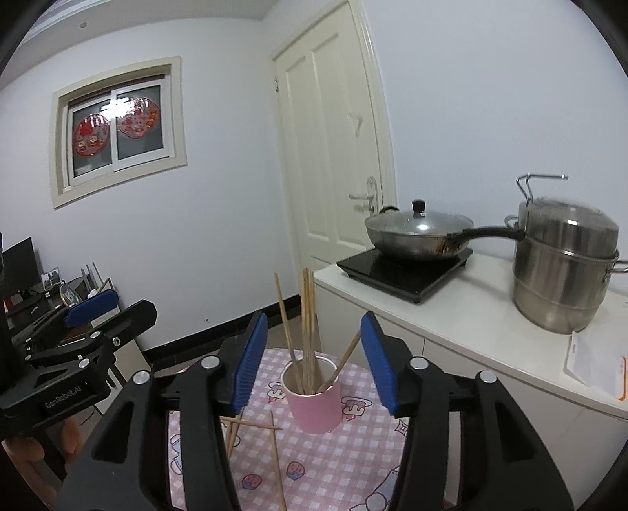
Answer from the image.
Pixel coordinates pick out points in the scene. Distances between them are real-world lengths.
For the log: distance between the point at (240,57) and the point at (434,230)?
182.0 cm
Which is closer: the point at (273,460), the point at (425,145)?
the point at (273,460)
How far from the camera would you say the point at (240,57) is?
130.7 cm
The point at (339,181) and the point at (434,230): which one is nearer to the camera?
the point at (434,230)
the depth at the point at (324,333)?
76.0 cm
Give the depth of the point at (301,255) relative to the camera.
181.5 cm
